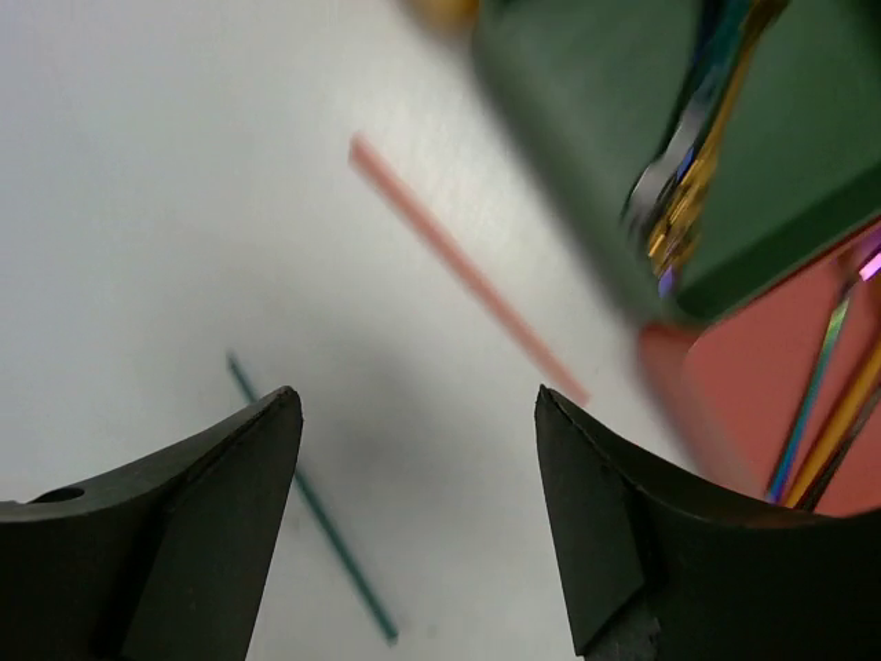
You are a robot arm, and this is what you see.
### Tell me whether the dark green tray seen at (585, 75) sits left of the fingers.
no

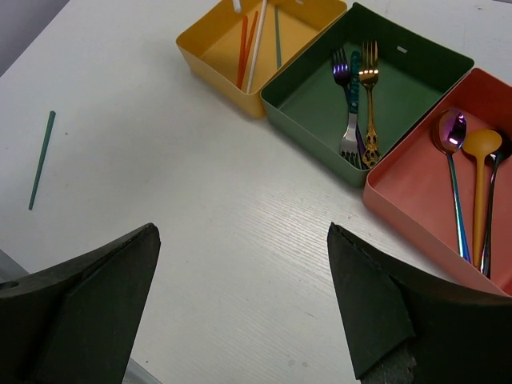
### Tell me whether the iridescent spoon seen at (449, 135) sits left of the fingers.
no

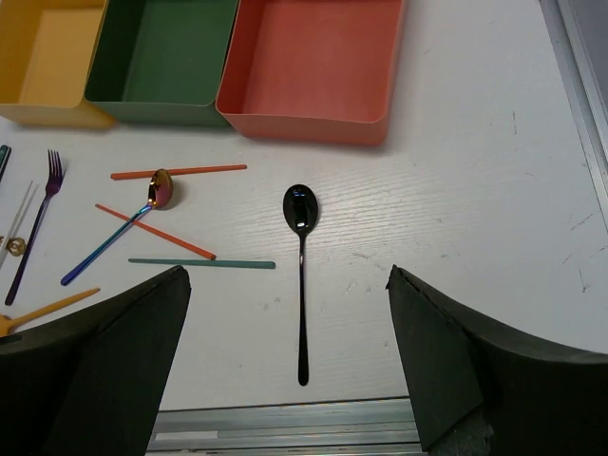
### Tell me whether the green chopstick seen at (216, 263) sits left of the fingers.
yes

